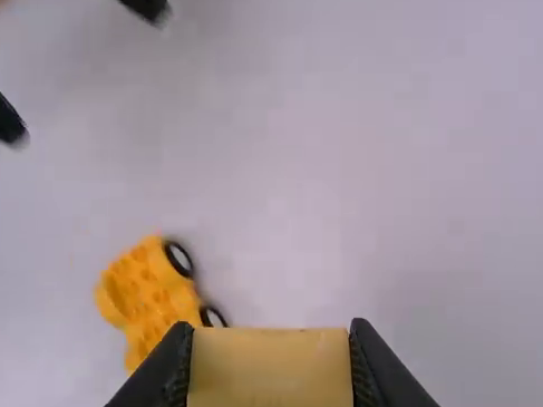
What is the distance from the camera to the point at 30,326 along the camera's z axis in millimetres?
320

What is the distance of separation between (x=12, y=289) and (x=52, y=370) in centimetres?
7.1

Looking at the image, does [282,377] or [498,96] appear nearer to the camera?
[282,377]

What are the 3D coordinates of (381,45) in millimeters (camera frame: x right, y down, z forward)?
(74, -106, 288)

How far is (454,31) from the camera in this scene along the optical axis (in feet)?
0.909

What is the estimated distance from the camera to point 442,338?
0.248 metres

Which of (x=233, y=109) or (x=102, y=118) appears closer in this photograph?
(x=233, y=109)

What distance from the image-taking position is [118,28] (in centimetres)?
35.0

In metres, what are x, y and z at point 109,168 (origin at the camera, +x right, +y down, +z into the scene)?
(-0.122, -0.026, 0.327)

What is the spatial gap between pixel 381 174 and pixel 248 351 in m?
0.204

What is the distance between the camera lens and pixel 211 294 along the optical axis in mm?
288

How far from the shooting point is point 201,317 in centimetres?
26.5

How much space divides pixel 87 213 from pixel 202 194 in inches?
3.66

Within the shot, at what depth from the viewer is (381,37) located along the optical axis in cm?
28.9

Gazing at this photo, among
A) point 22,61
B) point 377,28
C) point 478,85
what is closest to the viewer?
point 478,85

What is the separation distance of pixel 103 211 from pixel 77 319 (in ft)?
0.257

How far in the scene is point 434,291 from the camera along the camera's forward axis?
0.253 metres

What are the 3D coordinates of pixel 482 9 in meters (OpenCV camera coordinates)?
(0.136, -0.125, 0.275)

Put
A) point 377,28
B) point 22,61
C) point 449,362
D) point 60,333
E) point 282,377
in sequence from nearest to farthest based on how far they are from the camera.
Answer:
point 282,377, point 449,362, point 377,28, point 60,333, point 22,61

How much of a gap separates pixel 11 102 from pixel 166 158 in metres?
0.164

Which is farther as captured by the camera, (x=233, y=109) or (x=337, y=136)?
(x=233, y=109)

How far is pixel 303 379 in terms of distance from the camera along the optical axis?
3.37 inches

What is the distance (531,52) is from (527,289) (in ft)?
0.466
